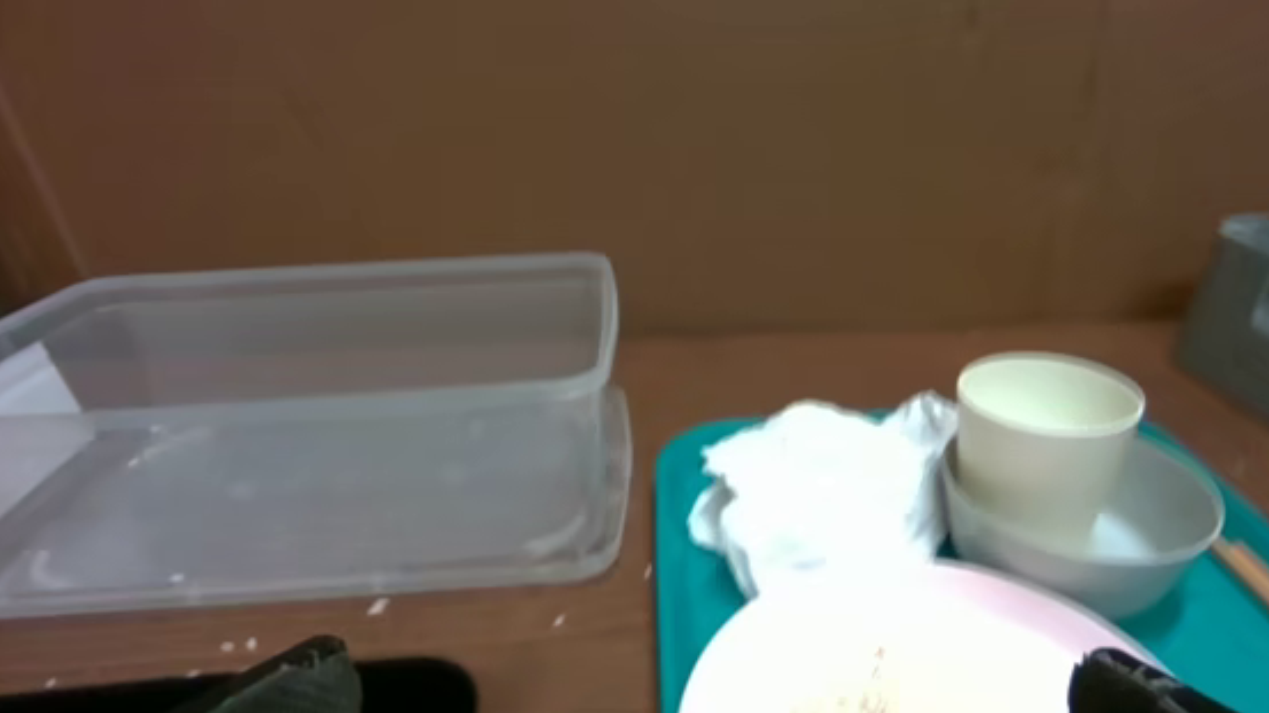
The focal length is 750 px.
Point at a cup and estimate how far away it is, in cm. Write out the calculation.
Position in the image: (1024, 471)
Endpoints: (960, 409), (1118, 472)
Size in pixels = √((1118 − 960)² + (472 − 409)²) = 170 px
True size ≈ 6.8 cm
Depth = focal length × true size / size in pixels = 750 × 6.8 / 170 = 30.0 cm
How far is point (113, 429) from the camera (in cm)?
30.1
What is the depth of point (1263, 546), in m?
0.36
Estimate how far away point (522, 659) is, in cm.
32.1
